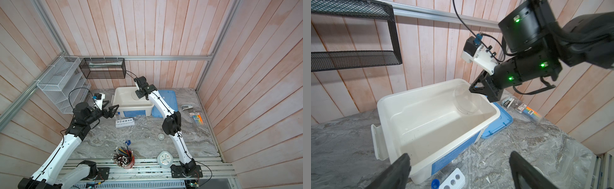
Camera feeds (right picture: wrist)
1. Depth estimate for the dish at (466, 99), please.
Approximately 47.5 centimeters.
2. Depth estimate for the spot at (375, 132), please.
Approximately 26.2 centimeters.
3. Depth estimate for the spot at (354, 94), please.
Approximately 42.0 centimeters.
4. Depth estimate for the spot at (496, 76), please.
Approximately 24.9 centimeters.
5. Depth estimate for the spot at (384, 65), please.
Approximately 29.3 centimeters.
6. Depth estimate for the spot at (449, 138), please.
Approximately 44.3 centimeters.
